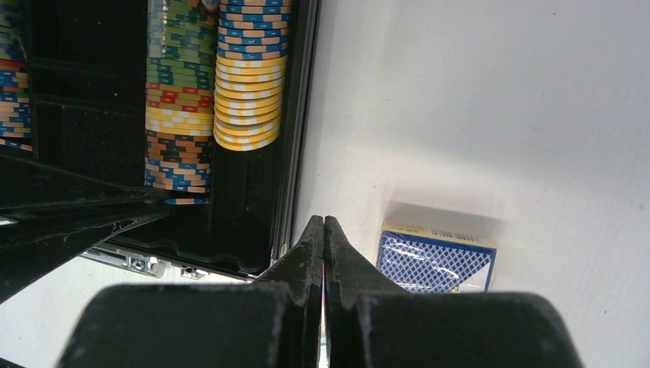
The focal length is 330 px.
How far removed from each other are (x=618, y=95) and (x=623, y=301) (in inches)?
4.70

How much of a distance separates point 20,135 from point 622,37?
0.38 meters

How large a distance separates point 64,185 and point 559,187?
0.25 metres

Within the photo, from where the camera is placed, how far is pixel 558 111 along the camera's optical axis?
0.18m

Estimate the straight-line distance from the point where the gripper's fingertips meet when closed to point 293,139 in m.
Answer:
0.06

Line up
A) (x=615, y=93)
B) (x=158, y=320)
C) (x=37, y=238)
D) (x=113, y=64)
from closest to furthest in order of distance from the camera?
(x=158, y=320)
(x=37, y=238)
(x=615, y=93)
(x=113, y=64)

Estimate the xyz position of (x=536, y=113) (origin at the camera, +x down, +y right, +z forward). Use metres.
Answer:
(-0.040, 0.118, 0.185)

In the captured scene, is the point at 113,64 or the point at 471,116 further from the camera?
the point at 113,64

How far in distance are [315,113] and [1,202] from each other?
0.15 m

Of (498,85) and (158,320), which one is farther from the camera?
(498,85)

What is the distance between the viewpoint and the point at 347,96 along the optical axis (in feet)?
0.68

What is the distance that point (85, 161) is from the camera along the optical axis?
25.1 cm

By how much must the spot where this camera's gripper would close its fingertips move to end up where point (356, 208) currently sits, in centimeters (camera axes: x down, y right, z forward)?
(-0.1, 2.0, 6.9)

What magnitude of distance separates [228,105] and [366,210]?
0.347 ft

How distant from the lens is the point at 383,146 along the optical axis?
20.7 centimetres

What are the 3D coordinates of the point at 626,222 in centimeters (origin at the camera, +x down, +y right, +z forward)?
(2.2, 16.9, 18.5)

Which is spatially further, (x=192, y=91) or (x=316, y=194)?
(x=316, y=194)

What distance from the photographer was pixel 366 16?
7.69 inches

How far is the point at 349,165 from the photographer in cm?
21.4

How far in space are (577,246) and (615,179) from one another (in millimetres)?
43

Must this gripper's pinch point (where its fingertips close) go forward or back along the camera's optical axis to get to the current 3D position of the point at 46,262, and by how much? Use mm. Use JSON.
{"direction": "back", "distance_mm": 21}

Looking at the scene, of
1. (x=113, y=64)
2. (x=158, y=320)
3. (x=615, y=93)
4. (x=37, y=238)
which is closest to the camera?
(x=158, y=320)

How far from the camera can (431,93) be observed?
195mm

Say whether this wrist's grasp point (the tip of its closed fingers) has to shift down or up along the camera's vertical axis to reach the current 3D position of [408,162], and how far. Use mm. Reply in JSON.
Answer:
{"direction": "up", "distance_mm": 30}

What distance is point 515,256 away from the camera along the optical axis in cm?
20.1

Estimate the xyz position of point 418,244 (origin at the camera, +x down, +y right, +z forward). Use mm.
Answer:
(35, 52, 192)

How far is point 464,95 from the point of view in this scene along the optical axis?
19.1 cm
